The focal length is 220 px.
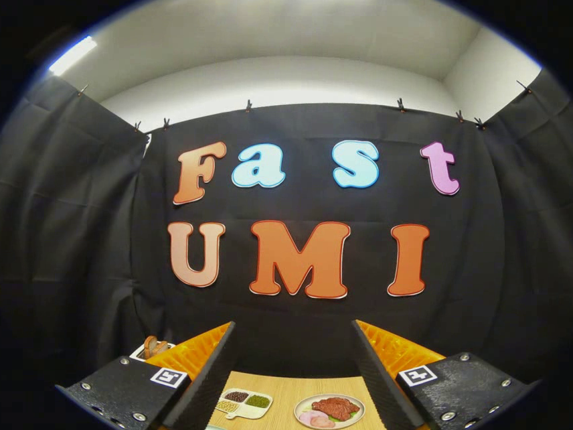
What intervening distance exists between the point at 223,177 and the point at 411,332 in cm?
101.3

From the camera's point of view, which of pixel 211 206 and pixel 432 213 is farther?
pixel 211 206

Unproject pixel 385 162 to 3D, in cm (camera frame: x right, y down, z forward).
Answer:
(35.7, -22.7, 72.4)

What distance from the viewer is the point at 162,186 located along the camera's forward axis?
918mm

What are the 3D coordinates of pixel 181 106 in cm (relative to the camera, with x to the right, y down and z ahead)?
(-62.0, -74.6, 104.3)

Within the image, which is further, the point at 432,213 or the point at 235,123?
the point at 235,123

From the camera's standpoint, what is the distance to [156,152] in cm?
96.2

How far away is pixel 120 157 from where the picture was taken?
0.862 metres

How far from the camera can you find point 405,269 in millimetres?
656

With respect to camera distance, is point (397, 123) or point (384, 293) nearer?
point (384, 293)

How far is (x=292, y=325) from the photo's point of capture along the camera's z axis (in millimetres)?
699

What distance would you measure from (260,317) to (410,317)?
1.842 ft

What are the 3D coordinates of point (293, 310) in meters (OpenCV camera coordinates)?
(0.022, 0.385, 0.707)

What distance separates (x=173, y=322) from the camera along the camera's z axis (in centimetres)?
80.9

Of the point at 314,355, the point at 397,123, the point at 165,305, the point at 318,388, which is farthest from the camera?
the point at 165,305

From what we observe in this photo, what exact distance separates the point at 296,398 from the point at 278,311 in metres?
0.382

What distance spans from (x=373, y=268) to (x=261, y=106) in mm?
894

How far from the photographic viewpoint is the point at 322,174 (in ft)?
2.494

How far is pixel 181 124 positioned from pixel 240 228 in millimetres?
735

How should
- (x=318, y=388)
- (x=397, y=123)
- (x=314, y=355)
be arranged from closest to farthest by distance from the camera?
1. (x=318, y=388)
2. (x=314, y=355)
3. (x=397, y=123)

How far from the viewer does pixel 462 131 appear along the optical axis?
680 mm

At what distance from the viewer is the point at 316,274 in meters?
0.710

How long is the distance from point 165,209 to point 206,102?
0.703 m
